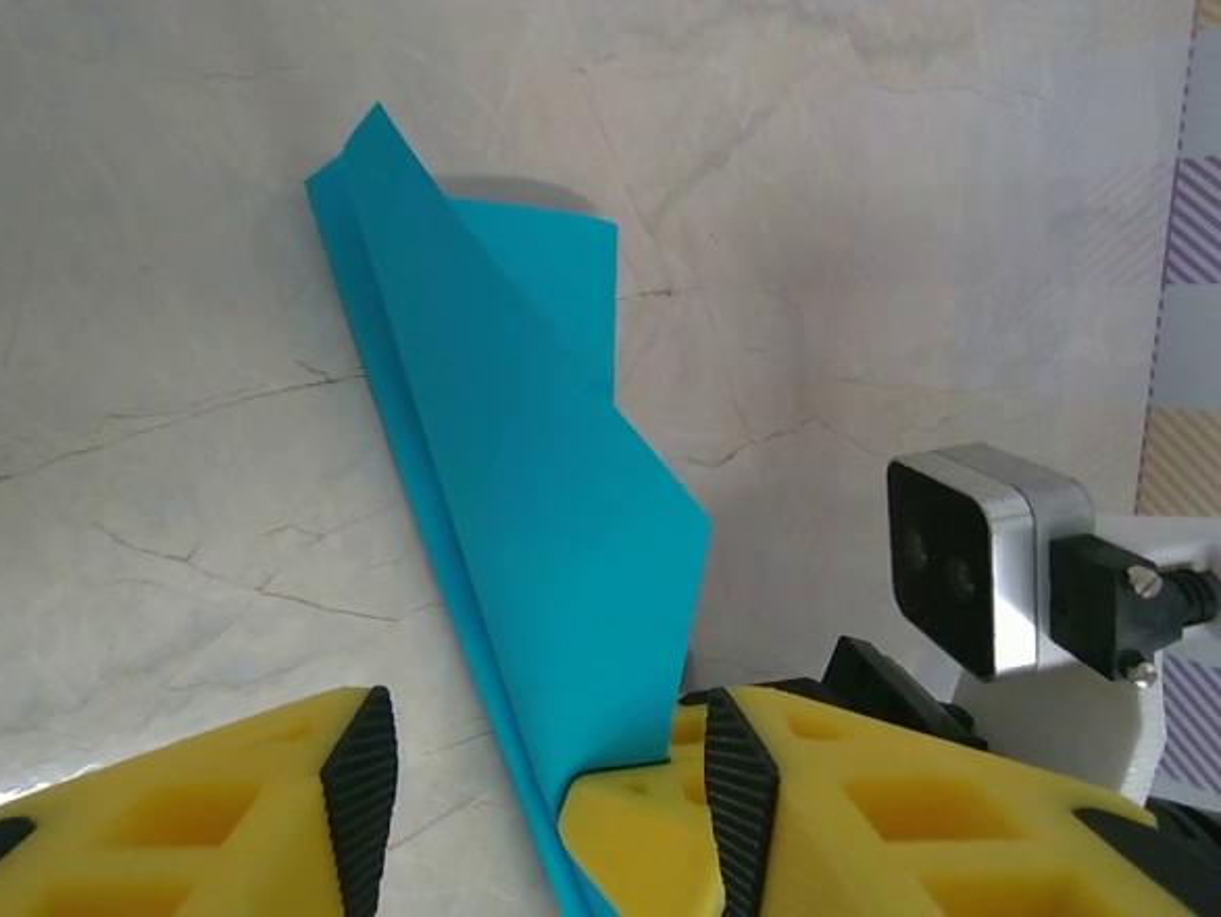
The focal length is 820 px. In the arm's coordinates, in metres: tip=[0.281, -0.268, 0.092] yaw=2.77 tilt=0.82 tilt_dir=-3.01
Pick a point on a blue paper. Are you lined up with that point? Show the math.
Blue paper: pixel (565, 540)
Spot straight below the gripper: (264, 589)
Offset right in the picture ≈ 0.046 m
Offset up in the picture ≈ 0.006 m
Picture right, in the arm's axes = (cos(yaw), sin(yaw)) = (cos(2.77), sin(2.77)) = (-0.932, 0.363)
Picture up, in the arm's axes = (-sin(yaw), cos(yaw)) = (-0.363, -0.932)
Move = offset right * picture right + offset up * picture up = 0.046 * (-0.932, 0.363) + 0.006 * (-0.363, -0.932) = (-0.045, 0.011) m
New position = tip + move = (0.281, -0.268) + (-0.045, 0.011) = (0.236, -0.257) m
Distance to move = sqrt((-0.045)^2 + 0.011^2) = 0.046 m
Lined up (within 0.02 m)? 0.046 >= 0.02, so no
